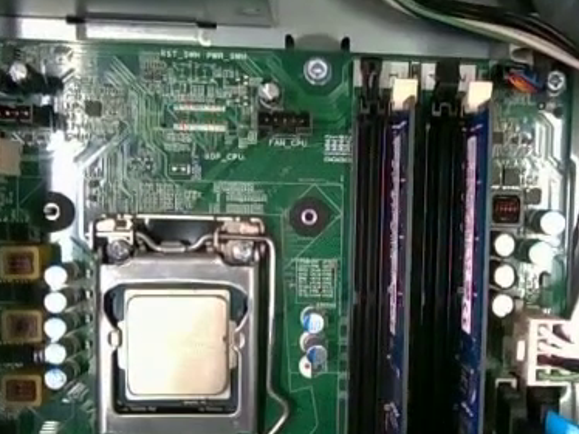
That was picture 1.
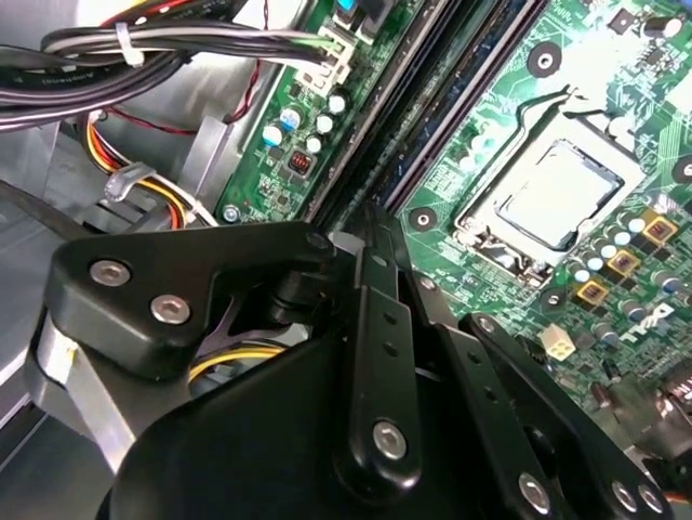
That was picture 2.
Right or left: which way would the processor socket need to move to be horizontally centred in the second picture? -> left
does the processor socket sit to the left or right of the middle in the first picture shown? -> left
